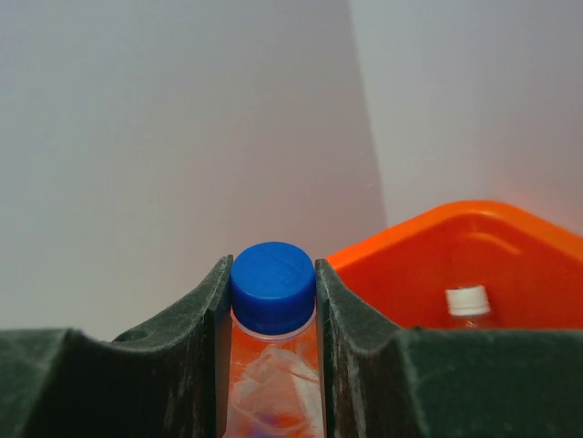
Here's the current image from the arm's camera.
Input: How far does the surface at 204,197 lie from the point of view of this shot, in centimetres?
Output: 37 centimetres
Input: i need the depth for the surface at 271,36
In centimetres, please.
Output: 33 centimetres
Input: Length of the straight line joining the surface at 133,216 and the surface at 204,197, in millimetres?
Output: 71 millimetres
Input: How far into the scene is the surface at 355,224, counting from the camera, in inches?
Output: 18 inches
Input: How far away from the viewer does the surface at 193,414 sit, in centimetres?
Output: 8 centimetres
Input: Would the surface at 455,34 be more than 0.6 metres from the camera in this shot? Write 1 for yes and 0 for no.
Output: 0
